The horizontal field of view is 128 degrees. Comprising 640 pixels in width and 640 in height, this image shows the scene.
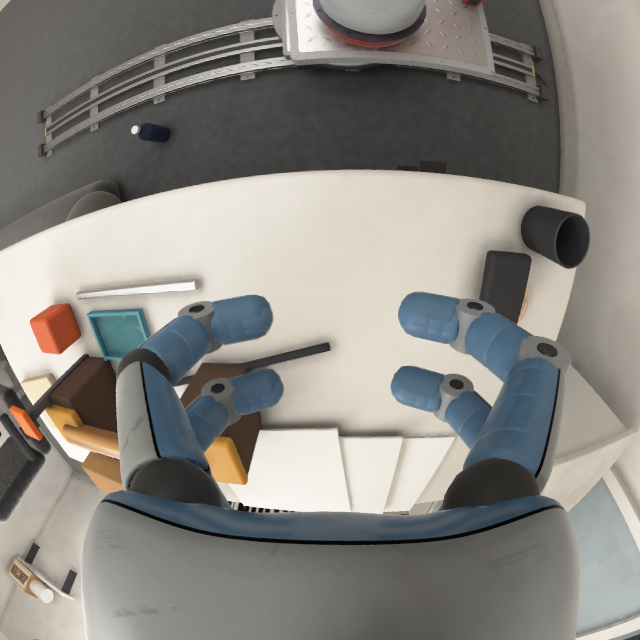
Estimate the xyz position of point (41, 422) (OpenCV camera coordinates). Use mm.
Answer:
(-3311, 1219, 2100)

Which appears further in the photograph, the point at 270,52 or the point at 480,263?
the point at 270,52

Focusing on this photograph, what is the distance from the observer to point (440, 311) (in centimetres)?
9.8

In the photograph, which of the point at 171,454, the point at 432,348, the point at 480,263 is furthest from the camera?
the point at 432,348

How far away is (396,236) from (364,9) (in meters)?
0.343

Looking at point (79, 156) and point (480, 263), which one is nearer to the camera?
point (480, 263)

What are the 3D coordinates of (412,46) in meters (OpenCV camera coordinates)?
(0.149, -0.440, 0.294)

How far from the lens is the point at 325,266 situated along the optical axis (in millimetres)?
430

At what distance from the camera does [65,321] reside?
45.9 centimetres

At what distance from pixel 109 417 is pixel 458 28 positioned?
105.3 cm

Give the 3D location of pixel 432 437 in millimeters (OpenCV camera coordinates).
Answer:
(261, 272, 592)

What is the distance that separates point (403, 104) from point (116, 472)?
1713mm

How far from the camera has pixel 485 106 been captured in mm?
824

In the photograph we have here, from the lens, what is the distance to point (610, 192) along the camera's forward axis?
63.4cm

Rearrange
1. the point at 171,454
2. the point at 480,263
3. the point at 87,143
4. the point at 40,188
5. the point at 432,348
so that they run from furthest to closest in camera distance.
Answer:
the point at 40,188, the point at 87,143, the point at 432,348, the point at 480,263, the point at 171,454

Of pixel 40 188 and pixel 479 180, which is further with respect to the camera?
pixel 40 188

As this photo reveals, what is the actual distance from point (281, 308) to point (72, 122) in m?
1.653

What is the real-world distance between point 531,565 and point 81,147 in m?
1.794

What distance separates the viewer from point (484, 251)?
0.402 meters

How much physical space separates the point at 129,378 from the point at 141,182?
139.2 centimetres

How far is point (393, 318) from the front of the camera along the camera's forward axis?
0.464 meters

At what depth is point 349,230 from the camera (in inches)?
15.85

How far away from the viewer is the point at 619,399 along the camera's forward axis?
0.649 meters
